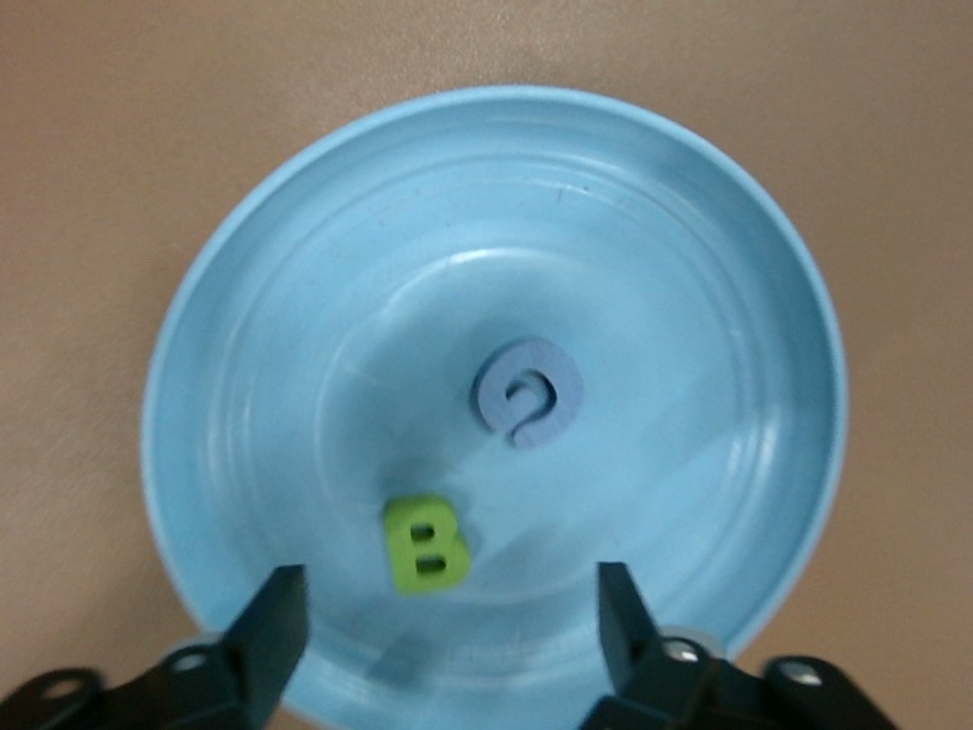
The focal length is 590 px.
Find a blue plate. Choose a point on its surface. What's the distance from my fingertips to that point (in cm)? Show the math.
Where the fingertips would meet: pixel (451, 581), depth ≈ 16.4 cm
Blue plate: pixel (274, 318), depth ≈ 16.5 cm
Ahead = object depth − fingertip depth = 16.5 − 16.4 = 0.1 cm
Right of the fingertips ≈ -5.0 cm
Down from the fingertips ≈ -7.3 cm
Straight-line distance = √(ahead² + right² + down²) = √(0.1² + (-5.0)² + (-7.3)²) = 8.8 cm
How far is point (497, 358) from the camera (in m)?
0.172
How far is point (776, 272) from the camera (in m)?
0.168
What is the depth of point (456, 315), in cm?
17.4
